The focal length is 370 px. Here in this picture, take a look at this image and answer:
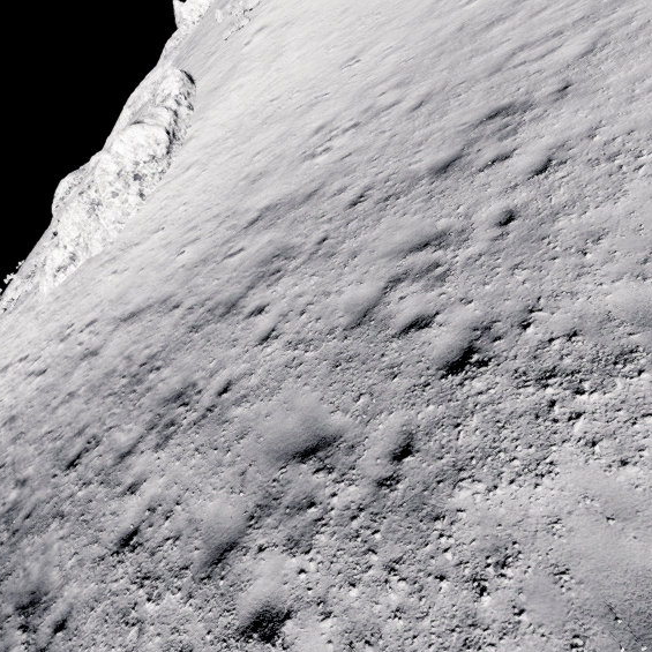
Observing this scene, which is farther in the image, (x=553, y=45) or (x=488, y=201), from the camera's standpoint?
(x=553, y=45)

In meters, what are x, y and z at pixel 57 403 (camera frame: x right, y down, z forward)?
(-8.71, 2.54, 12.27)

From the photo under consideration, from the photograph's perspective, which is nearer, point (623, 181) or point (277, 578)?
point (277, 578)

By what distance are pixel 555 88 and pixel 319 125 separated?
8.29 metres

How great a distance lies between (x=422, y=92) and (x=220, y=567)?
12.6 meters

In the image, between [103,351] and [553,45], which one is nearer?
[553,45]

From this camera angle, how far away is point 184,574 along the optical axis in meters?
4.79

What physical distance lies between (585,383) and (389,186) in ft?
21.6

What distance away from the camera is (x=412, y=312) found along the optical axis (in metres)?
5.73

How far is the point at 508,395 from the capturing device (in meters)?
3.94

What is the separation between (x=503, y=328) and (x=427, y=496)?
2280mm

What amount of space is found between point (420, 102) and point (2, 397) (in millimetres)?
20522

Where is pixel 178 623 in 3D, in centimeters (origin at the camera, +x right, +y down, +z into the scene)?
(-176, 358, 436)

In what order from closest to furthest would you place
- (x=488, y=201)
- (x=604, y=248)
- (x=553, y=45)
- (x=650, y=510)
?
1. (x=650, y=510)
2. (x=604, y=248)
3. (x=488, y=201)
4. (x=553, y=45)

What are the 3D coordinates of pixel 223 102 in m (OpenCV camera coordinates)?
(-5.58, -12.20, 20.98)

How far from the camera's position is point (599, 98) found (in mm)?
6747

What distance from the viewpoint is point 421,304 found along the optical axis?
18.8 ft

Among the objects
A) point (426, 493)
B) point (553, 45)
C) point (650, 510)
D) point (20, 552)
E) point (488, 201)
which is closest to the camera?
point (650, 510)

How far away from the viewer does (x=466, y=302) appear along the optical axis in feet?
17.1

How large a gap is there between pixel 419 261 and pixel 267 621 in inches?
216

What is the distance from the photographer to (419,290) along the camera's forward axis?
599 cm

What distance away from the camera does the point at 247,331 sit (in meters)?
8.06

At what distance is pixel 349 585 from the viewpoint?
3.54 metres
